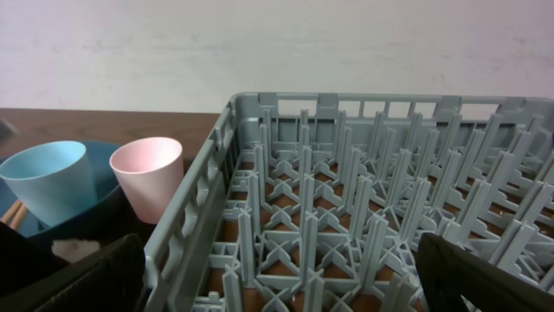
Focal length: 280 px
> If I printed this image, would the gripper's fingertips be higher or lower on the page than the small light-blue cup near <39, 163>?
lower
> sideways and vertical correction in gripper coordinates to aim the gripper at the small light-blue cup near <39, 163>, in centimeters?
26.5 to the left, then 6.7 down
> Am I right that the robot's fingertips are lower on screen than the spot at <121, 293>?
no
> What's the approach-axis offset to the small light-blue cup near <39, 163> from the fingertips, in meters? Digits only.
0.206
